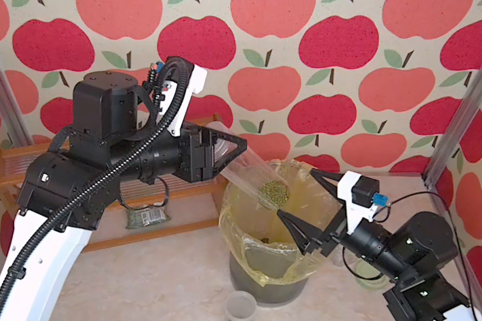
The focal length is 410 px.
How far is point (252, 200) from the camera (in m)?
0.91
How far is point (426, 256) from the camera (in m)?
0.53
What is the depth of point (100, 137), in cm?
42.6
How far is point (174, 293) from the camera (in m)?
0.97
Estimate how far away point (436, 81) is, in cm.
103.8
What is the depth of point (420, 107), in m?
1.10
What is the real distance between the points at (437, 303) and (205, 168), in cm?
36.0
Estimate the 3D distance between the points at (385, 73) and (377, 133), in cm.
19.5
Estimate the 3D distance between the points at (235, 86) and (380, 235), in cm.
61.0
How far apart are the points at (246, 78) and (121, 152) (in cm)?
65.5
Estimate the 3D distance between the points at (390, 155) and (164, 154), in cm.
93.9
